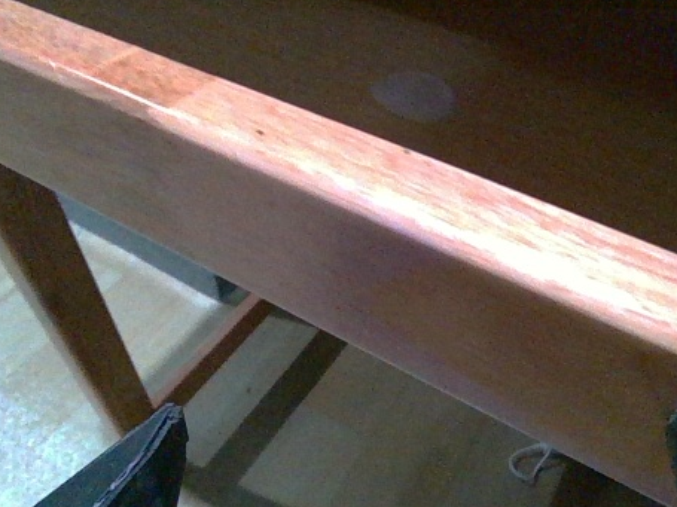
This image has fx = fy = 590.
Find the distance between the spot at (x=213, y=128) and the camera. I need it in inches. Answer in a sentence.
The spot at (x=213, y=128) is at a depth of 4.7 inches.
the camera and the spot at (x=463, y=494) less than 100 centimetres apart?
Yes
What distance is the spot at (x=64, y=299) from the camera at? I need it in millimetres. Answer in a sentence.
The camera sees the spot at (x=64, y=299) at a depth of 483 millimetres.
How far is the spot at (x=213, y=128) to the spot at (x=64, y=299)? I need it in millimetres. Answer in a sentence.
In the real scene, the spot at (x=213, y=128) and the spot at (x=64, y=299) are separated by 416 millimetres, point to point.
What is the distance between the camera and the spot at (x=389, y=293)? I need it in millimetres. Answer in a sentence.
The range from the camera to the spot at (x=389, y=293) is 119 millimetres.
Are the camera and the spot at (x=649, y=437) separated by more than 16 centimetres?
No
